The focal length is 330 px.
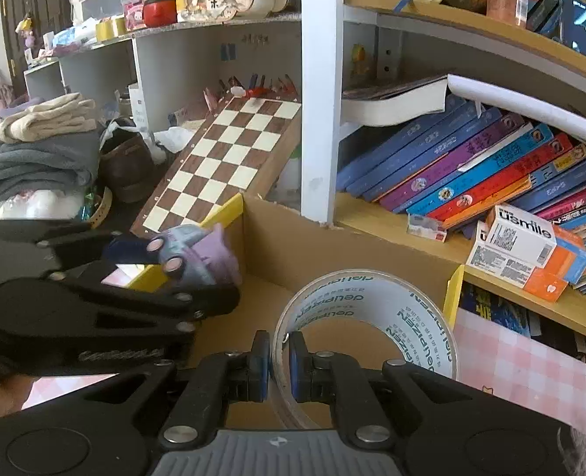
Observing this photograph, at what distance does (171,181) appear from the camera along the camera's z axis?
438mm

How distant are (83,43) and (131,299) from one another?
0.776m

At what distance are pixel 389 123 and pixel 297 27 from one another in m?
0.388

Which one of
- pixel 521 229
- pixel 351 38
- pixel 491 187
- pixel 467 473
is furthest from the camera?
pixel 351 38

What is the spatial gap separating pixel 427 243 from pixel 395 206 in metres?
0.075

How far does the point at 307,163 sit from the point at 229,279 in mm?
235

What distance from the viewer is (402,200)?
0.441m

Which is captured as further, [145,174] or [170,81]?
[170,81]

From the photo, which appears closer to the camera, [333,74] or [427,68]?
[333,74]

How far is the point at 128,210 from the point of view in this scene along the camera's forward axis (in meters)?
0.446

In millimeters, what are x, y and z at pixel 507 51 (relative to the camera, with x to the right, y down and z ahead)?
(265, -233, 289)

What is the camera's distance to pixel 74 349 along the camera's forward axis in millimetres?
88

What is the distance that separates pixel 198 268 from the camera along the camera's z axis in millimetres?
177

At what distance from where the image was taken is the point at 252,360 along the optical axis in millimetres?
96

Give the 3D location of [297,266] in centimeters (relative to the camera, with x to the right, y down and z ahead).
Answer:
(0.5, 3.2, 36.0)

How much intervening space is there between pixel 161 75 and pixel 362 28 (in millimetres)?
409

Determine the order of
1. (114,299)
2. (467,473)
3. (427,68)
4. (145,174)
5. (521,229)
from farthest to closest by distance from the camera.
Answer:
(427,68) > (145,174) > (521,229) > (114,299) > (467,473)

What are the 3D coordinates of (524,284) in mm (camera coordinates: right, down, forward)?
(295, 53, 335)

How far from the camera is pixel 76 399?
5.6 cm

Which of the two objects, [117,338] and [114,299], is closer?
[117,338]

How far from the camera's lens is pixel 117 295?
12.2 centimetres

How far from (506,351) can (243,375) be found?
1.198ft

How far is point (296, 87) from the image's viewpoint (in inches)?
25.50
